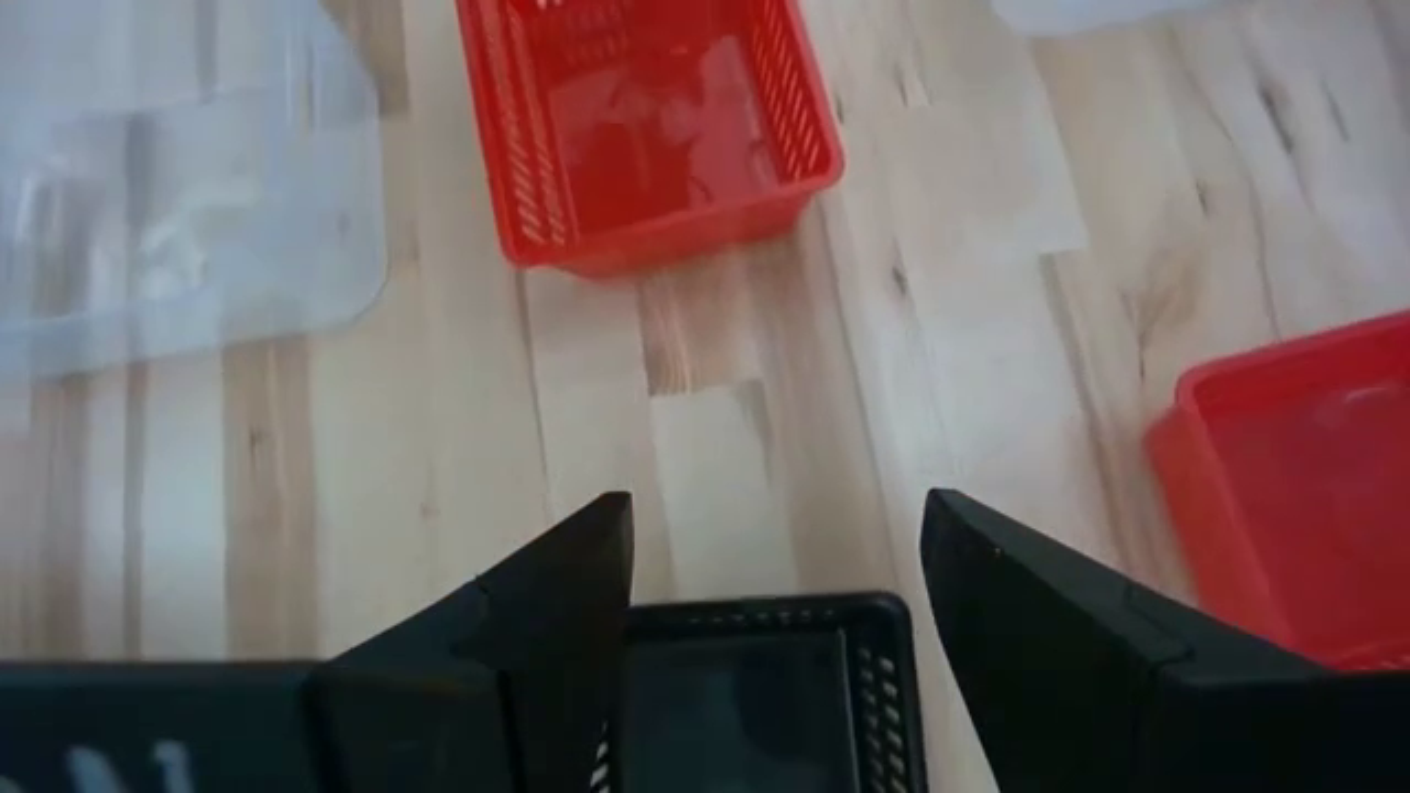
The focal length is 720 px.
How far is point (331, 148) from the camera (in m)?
0.314
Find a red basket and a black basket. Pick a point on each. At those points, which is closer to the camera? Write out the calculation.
Red basket: pixel (657, 133), depth ≈ 29.7 cm
Black basket: pixel (772, 701), depth ≈ 25.0 cm
Compare the depths: 25.0 < 29.7
Closer to the camera: black basket
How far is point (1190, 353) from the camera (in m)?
0.260
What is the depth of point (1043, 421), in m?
0.261
